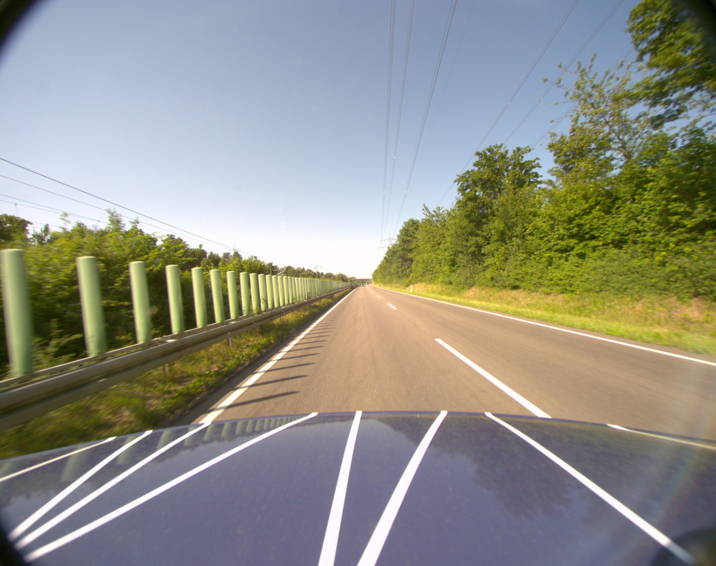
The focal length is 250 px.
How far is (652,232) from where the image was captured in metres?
9.04

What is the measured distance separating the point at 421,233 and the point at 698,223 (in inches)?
1422

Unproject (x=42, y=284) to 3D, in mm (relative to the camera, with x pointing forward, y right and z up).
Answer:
(4793, -6037, 18)

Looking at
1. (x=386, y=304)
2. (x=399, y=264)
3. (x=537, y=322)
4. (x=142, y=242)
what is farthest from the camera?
(x=399, y=264)

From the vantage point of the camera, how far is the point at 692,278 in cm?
745

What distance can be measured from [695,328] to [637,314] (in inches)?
59.2

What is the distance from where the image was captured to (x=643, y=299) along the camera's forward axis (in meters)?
8.70

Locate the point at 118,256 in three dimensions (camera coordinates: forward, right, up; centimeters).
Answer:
(624, -599, 72)

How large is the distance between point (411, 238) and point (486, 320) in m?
34.9

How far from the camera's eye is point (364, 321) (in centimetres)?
1118

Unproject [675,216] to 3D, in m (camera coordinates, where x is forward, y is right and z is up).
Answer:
(8.01, 10.06, 2.20)

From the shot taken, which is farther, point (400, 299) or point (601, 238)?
point (400, 299)

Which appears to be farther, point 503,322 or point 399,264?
point 399,264

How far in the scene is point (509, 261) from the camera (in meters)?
17.3

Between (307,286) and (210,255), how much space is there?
60316 mm

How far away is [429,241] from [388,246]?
4051 centimetres

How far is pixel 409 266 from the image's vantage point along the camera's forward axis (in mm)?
51533

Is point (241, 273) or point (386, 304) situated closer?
point (241, 273)

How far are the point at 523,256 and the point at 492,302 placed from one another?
3.38m

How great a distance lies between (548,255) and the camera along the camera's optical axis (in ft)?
45.0

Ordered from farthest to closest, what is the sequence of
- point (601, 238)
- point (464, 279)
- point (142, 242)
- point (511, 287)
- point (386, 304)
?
1. point (464, 279)
2. point (386, 304)
3. point (511, 287)
4. point (601, 238)
5. point (142, 242)

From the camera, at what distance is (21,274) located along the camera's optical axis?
160 inches

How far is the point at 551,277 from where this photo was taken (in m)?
13.4
